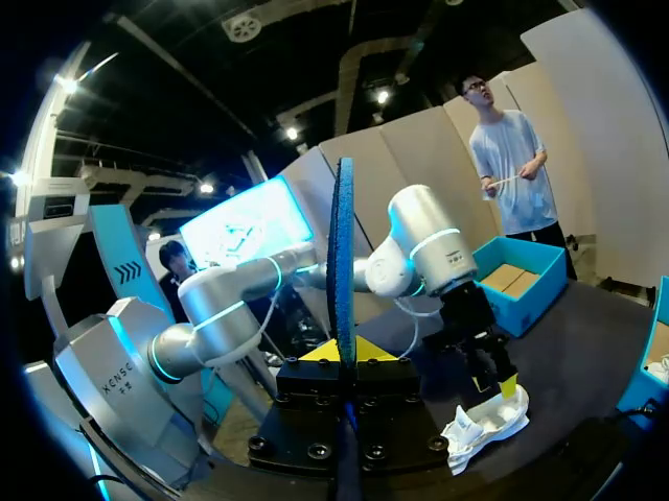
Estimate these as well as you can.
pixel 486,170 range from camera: 104.2 cm.
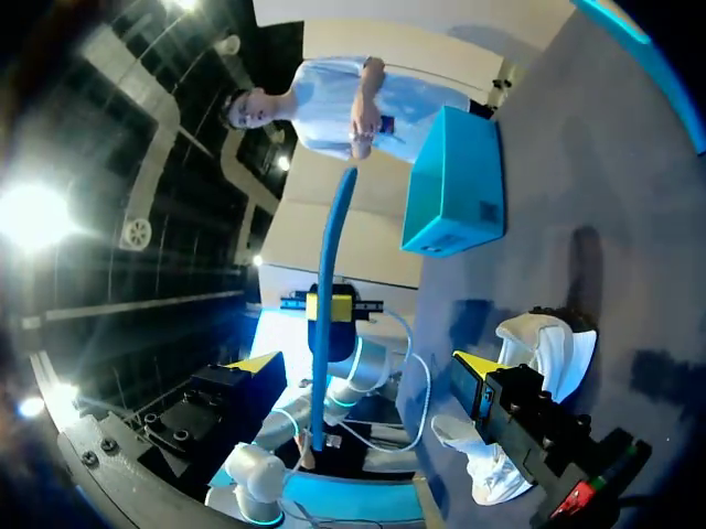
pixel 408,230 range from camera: 75.8 cm.
